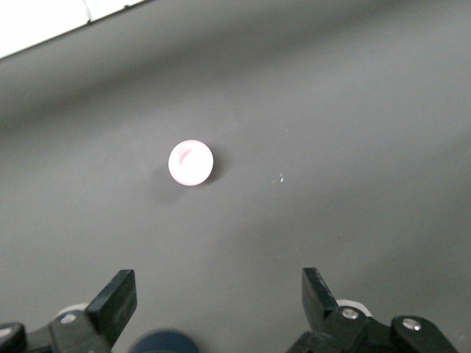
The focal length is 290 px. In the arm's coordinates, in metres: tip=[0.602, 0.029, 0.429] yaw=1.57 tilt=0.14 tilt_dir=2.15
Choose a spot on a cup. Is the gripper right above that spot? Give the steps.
Cup: pixel (190, 162)
Going straight down, the gripper lands at: (208, 208)
Error right in the image ≈ -0.033 m
Error up in the image ≈ 0.092 m
Image right, in the arm's axes = (cos(yaw), sin(yaw)) = (cos(1.57), sin(1.57)) = (0.001, 1.000)
Image up, in the arm's axes = (-sin(yaw), cos(yaw)) = (-1.000, 0.001)
Move = error right × image right + error up × image up = -0.033 × (0.001, 1.000) + 0.092 × (-1.000, 0.001) = (-0.092, -0.033) m
Target = tip + move = (0.602, 0.029) + (-0.092, -0.033) = (0.510, -0.004) m
Distance to move = √((-0.092)² + (-0.033)²) = 0.098 m
Lined up (within 0.02 m)? 0.098 ≥ 0.02, so no
